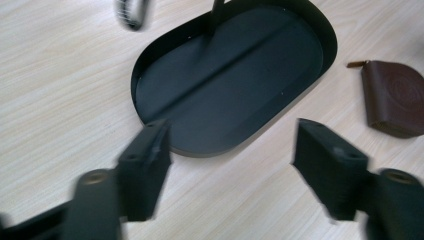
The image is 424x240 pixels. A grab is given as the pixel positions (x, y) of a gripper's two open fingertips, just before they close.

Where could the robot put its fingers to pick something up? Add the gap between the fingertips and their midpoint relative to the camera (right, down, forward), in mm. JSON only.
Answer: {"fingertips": [[200, 142], [200, 168]], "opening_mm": 28, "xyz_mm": [-13, 38, 236]}

